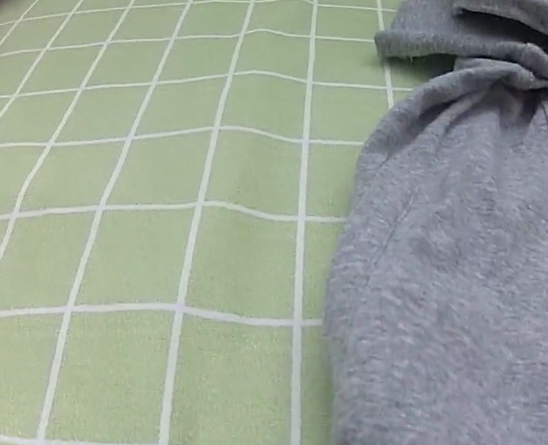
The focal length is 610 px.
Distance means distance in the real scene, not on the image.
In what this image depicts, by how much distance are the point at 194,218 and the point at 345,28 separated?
0.170 meters

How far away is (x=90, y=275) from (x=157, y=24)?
0.626ft

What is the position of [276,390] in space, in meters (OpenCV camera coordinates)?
(0.000, 0.048, 0.169)

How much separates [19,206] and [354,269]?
0.141m

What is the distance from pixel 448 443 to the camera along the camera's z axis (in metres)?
0.129

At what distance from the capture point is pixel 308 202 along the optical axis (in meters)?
0.228

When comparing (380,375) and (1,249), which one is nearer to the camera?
(380,375)

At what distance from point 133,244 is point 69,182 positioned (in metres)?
0.050

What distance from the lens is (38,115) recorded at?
27.9 cm

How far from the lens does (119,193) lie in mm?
233

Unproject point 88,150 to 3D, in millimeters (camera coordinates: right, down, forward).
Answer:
(-80, -33, 254)

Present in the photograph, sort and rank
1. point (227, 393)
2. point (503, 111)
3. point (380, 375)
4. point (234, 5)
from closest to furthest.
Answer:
point (380, 375) < point (227, 393) < point (503, 111) < point (234, 5)

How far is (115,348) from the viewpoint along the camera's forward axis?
181 millimetres

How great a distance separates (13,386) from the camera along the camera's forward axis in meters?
0.173

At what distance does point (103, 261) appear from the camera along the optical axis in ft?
0.681

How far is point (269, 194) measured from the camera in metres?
0.230

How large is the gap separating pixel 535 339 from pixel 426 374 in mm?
40

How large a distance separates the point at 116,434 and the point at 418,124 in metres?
0.160

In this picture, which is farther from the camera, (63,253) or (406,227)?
(63,253)

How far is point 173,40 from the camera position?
0.325 metres

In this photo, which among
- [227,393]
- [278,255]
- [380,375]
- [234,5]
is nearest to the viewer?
[380,375]

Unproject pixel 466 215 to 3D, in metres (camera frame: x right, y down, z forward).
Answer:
(0.063, -0.004, 0.193)

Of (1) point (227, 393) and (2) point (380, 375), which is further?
(1) point (227, 393)
